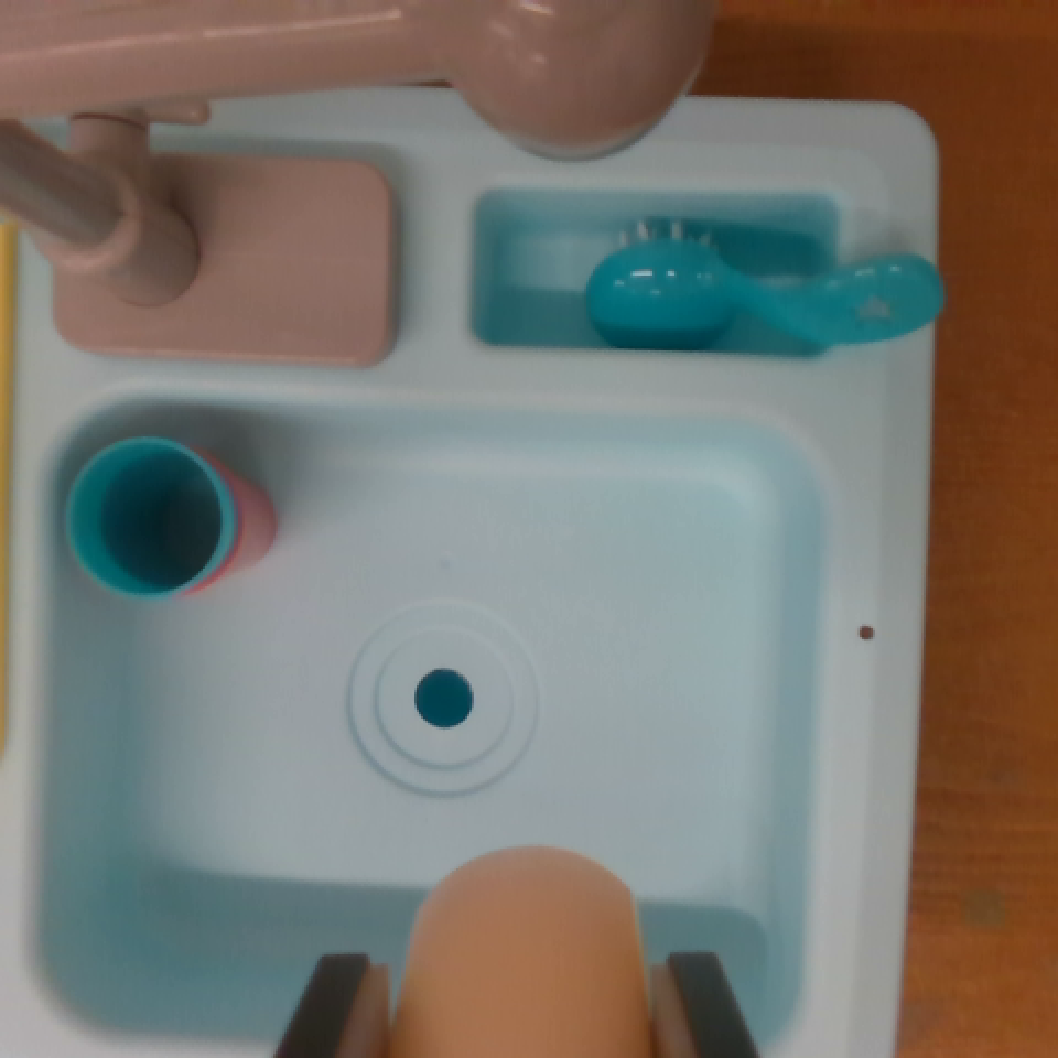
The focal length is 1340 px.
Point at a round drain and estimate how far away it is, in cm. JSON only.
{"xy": [444, 695], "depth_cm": 41.2}
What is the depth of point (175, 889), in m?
0.414
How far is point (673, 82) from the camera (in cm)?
15.7
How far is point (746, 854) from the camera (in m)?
0.404
